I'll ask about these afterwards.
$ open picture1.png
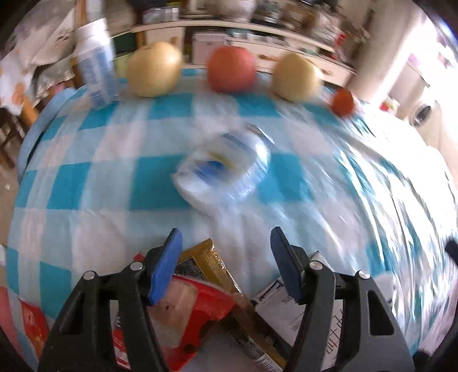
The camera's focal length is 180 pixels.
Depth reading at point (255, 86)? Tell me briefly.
24.0 centimetres.
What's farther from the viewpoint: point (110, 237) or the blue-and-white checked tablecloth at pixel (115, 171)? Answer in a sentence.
It would be the blue-and-white checked tablecloth at pixel (115, 171).
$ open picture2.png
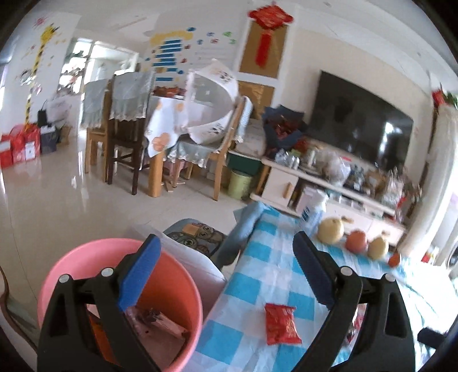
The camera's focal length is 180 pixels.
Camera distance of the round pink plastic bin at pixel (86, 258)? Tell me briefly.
18.3 centimetres.
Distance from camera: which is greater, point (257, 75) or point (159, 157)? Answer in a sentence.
Point (257, 75) is more distant.
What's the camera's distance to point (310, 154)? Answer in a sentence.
The camera is 131.8 centimetres from point (310, 154).
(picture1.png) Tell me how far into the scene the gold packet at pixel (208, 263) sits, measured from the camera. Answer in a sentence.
The camera is 10.8 centimetres from the gold packet at pixel (208, 263).
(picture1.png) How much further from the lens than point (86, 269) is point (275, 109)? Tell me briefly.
11.8 centimetres behind.
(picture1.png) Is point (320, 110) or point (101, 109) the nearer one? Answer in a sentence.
It's point (101, 109).
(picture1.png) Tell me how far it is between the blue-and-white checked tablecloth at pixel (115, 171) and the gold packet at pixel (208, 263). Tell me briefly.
Close to 12.1 centimetres.
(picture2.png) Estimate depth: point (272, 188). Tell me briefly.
Approximately 145.8 centimetres.
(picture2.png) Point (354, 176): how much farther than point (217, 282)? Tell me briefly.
About 110.7 centimetres further away.
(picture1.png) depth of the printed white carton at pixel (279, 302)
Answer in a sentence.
It's about 8.5 centimetres away.
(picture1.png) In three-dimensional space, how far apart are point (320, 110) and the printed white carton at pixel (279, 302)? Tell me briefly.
Roughly 27.2 centimetres.
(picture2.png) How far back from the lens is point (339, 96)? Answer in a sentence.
I'd say 123.9 centimetres.
